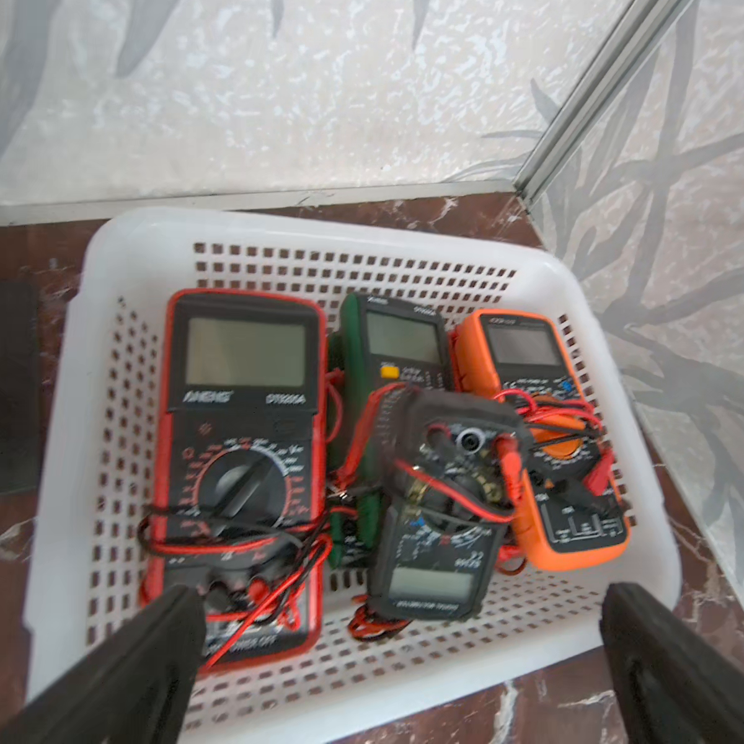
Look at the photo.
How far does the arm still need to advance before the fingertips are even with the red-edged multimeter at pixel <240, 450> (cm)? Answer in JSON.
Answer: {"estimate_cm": 12.0}
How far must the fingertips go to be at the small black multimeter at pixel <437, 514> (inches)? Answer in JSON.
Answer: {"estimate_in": 4.4}
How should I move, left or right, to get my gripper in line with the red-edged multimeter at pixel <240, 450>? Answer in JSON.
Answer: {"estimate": "left"}
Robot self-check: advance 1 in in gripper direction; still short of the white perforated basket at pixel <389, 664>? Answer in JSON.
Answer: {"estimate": true}
